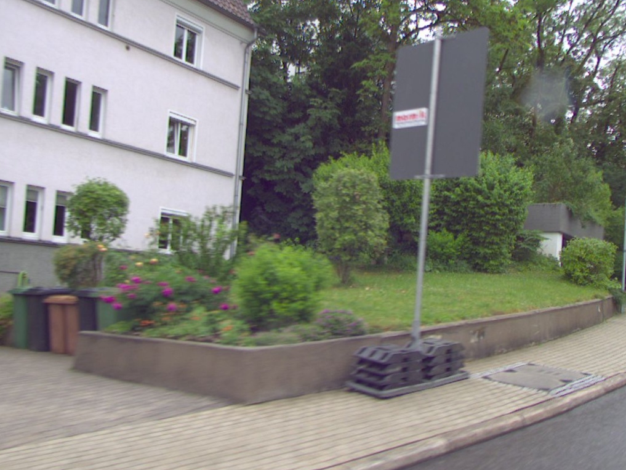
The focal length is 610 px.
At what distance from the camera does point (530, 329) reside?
405 inches

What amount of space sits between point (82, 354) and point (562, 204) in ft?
53.4

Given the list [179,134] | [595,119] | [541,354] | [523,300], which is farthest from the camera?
[595,119]

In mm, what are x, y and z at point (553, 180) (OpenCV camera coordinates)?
(7884, -1697, 20462)

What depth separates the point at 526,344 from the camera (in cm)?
1013

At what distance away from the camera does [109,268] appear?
1086 cm

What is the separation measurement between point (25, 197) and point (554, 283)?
1348 cm

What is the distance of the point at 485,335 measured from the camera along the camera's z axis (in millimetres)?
9140

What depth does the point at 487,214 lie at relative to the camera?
17224 mm

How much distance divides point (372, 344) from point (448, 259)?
427 inches

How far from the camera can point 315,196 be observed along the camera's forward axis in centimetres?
1290

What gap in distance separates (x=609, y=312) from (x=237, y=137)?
12.6 metres

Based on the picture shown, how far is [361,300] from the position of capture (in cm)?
1009

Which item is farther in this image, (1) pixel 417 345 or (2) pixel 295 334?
(1) pixel 417 345

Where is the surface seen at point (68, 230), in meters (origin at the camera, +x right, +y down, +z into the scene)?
(-5.38, -0.09, 13.27)

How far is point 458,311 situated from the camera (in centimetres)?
933

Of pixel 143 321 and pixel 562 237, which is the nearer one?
pixel 143 321

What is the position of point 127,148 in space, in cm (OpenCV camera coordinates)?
(-540, -242, 1771)

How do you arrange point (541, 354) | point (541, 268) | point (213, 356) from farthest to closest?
point (541, 268), point (541, 354), point (213, 356)

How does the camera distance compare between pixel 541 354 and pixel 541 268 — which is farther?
pixel 541 268

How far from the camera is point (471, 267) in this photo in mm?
17223

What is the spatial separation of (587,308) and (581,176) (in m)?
9.05

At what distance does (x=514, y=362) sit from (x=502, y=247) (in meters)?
9.14
